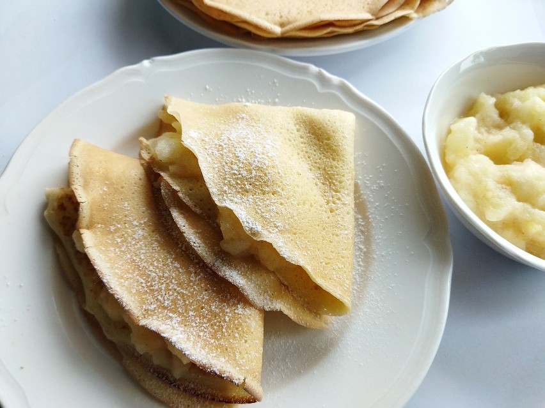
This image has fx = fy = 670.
- Need depth of the crepe with powdered sugar near [269, 188] from the camera. (in m) Number only.
= 0.364
- How wide should I open the fingers to get around the crepe with powdered sugar near [269, 188]? (in m) Number only.
= 0.101
